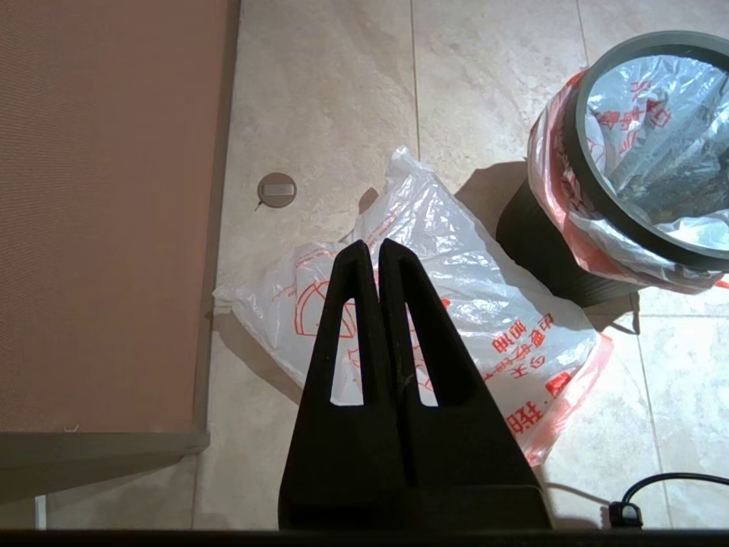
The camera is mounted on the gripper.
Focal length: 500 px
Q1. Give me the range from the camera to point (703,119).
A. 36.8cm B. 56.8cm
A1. B

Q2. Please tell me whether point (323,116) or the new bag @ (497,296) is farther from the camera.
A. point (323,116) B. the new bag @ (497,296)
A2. A

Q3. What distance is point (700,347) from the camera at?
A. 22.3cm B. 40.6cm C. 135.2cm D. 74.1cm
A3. D

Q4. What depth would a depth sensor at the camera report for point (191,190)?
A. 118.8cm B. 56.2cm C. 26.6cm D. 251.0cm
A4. B

